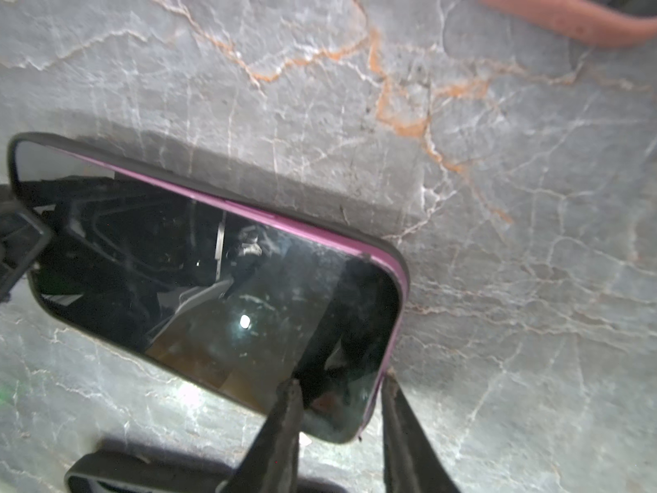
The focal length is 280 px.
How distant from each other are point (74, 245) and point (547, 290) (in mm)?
164

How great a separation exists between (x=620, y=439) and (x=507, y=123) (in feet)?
0.33

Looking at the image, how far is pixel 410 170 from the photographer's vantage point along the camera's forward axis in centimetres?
8.2

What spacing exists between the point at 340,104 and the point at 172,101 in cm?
5.9

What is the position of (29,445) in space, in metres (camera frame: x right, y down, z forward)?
(-0.176, 0.110, 0.178)

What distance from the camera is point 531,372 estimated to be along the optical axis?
8.9cm

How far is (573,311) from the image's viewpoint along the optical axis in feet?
0.27

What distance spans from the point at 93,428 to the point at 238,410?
94mm

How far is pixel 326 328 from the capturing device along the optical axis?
0.299ft

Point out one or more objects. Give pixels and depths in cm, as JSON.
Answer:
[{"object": "phone", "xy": [209, 277], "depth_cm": 9.7}]

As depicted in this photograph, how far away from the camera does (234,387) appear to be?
11.1cm

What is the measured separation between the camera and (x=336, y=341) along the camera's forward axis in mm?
92

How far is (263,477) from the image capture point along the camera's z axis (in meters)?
0.06

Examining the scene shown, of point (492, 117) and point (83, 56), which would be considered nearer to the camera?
point (492, 117)

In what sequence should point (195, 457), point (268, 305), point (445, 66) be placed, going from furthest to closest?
point (195, 457) → point (268, 305) → point (445, 66)

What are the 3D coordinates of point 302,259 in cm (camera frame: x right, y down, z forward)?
(-0.8, 0.4, 8.6)

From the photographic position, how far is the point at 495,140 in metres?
0.07

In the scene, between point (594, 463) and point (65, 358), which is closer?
point (594, 463)
